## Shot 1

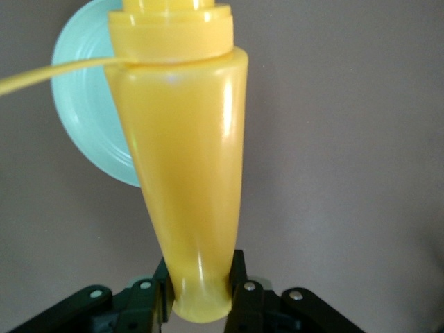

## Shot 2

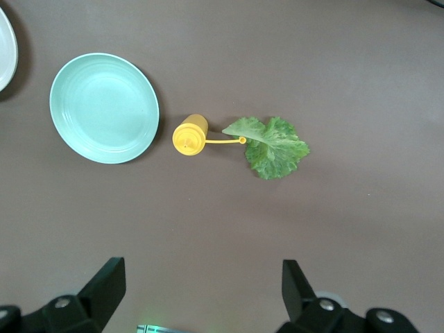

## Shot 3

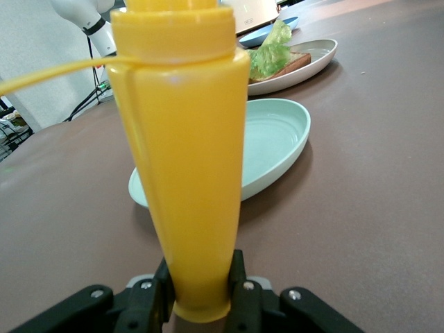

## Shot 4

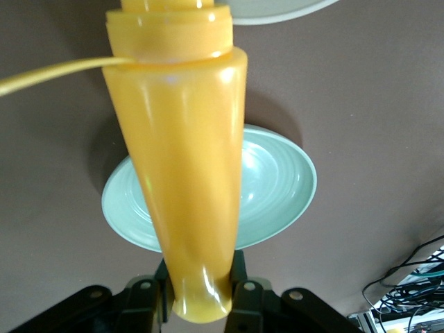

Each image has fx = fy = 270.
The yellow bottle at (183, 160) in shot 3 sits 77 mm from the camera.
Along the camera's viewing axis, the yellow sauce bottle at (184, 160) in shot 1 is 81 mm out.
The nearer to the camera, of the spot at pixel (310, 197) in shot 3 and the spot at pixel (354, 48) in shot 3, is the spot at pixel (310, 197) in shot 3.
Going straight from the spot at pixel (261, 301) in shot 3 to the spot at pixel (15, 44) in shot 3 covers 1351 mm.
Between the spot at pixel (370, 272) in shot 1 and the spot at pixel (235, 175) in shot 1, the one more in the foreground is the spot at pixel (235, 175) in shot 1.
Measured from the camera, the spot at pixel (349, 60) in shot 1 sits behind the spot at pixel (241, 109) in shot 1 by 176 mm.
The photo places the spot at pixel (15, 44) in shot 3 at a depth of 1035 mm.
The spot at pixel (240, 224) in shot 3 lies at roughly 208 mm from the camera.
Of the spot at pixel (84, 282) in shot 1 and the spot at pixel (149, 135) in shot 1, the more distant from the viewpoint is the spot at pixel (84, 282) in shot 1.
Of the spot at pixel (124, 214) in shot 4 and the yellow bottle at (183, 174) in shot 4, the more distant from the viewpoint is the spot at pixel (124, 214) in shot 4.
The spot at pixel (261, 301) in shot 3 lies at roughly 107 mm from the camera.
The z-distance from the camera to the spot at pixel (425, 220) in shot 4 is 431 mm.
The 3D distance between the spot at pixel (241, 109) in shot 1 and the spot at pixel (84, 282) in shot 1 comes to 483 mm.
